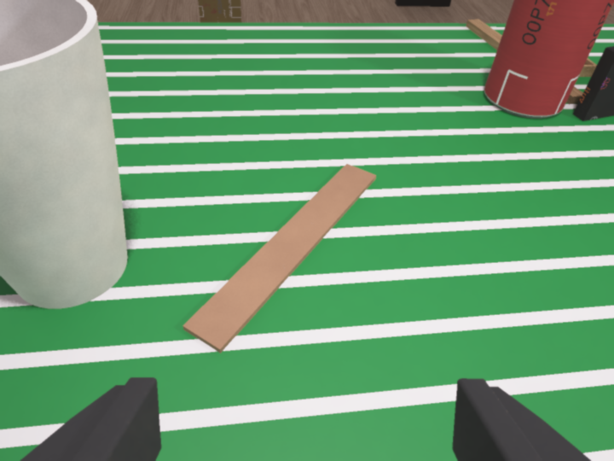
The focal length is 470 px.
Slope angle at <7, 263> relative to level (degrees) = 82
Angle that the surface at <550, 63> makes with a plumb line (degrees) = 0
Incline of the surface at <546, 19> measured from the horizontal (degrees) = 90
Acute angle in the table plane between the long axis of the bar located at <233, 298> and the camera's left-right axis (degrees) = 58
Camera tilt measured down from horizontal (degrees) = 44
